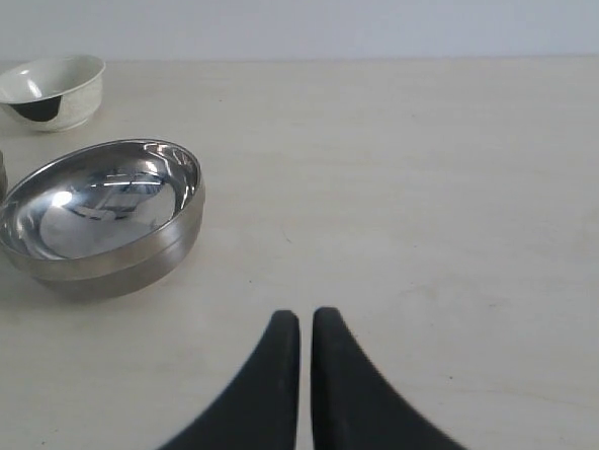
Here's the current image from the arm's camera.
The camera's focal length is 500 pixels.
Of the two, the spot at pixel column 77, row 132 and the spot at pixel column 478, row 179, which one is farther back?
The more distant is the spot at pixel column 77, row 132.
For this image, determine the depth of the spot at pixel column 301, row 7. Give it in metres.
0.614 m.
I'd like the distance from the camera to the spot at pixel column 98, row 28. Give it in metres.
Close to 0.680 m.
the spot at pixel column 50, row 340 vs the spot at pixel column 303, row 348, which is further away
The spot at pixel column 50, row 340 is more distant.
